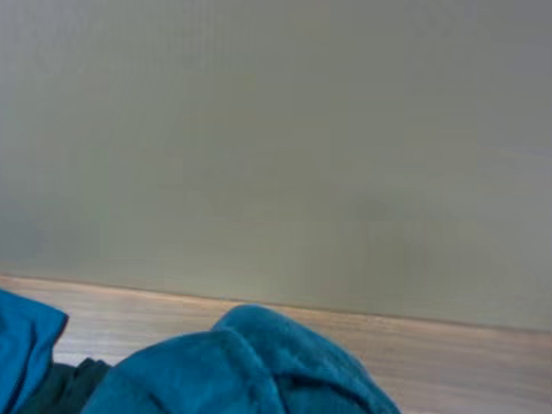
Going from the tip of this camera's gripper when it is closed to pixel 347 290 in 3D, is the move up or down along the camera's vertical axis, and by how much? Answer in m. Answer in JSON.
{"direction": "down", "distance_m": 0.090}

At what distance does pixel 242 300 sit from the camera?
1.942 feet

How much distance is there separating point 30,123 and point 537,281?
2.146ft

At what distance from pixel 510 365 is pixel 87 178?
64.6 centimetres

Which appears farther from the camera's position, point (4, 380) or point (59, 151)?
point (4, 380)

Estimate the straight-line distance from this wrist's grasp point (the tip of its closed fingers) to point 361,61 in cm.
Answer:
27.9

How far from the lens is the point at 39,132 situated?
0.377 meters

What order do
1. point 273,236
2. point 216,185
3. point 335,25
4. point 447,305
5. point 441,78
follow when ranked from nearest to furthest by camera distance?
1. point 335,25
2. point 441,78
3. point 216,185
4. point 273,236
5. point 447,305

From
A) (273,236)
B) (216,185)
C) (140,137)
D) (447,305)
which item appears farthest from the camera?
(447,305)

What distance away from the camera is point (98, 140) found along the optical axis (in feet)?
1.250

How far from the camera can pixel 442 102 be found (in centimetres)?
33.8

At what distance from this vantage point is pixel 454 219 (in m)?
0.442

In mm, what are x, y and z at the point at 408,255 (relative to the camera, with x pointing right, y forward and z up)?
(172, 495, -64)

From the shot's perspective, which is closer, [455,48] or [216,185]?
[455,48]

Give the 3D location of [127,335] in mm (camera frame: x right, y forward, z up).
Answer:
(-218, 532, -187)

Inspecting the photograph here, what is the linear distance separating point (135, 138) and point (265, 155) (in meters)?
0.135

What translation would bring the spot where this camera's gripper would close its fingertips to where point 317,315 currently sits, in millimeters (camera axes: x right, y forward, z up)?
(71, 497, -137)

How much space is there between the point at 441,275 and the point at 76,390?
1.652ft

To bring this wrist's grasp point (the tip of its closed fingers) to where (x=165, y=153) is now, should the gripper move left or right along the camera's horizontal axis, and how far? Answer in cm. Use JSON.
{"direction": "left", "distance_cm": 11.2}

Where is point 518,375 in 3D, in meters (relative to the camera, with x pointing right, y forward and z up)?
(0.355, 0.561, -0.248)

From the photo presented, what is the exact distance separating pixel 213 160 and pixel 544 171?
338 mm

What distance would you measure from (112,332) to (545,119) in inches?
22.86

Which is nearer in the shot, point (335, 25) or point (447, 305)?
point (335, 25)

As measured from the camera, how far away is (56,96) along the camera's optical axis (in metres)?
0.346

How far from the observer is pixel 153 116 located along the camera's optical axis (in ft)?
1.177

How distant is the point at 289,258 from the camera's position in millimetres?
508

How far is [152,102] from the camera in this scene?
0.348 metres
